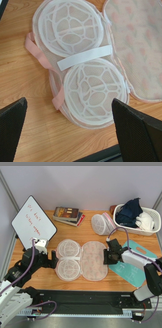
With a tolerance of 4.9cm, is the gripper pointed at the pink loop strap at (37, 55)?
(1) No
(2) Yes
1
In gripper-forward terms, how far away is the pink loop strap at (37, 55) from the tips?
(1) 25.9cm
(2) 16.5cm
2
